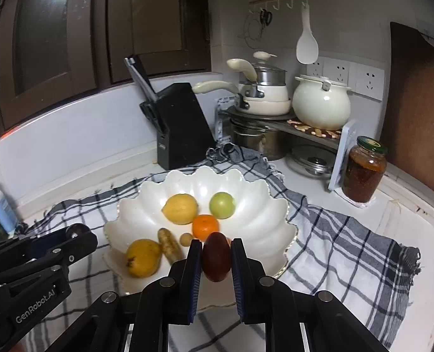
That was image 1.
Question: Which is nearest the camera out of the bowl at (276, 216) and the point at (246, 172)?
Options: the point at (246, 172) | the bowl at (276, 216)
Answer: the bowl at (276, 216)

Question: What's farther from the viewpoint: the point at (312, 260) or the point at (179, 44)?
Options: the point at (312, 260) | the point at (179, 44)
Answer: the point at (179, 44)

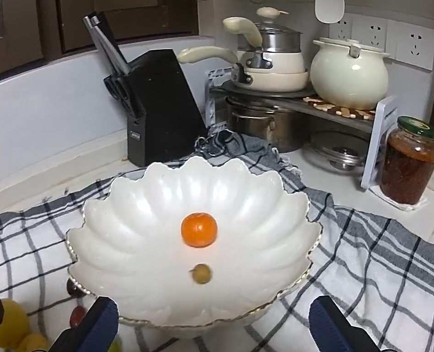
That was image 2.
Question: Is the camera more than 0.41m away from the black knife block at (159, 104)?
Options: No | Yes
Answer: Yes

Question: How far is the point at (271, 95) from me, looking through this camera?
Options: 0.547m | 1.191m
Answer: 0.547m

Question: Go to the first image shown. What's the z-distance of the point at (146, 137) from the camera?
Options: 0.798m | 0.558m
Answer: 0.558m

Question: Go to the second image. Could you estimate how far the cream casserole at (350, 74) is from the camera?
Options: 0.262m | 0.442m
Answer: 0.442m

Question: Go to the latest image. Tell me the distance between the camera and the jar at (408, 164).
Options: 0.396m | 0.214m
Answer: 0.396m

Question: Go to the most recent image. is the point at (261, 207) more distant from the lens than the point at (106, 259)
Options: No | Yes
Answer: Yes

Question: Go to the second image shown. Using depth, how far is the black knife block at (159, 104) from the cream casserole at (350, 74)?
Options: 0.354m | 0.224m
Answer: 0.354m

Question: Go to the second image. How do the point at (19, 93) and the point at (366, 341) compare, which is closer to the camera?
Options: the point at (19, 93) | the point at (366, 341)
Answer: the point at (366, 341)

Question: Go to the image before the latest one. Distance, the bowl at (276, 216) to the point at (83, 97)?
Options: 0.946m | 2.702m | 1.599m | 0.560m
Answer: 0.560m

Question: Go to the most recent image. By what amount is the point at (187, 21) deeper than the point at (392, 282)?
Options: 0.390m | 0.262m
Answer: 0.390m

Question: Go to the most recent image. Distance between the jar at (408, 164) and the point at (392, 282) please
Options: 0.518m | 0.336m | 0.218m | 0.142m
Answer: 0.218m

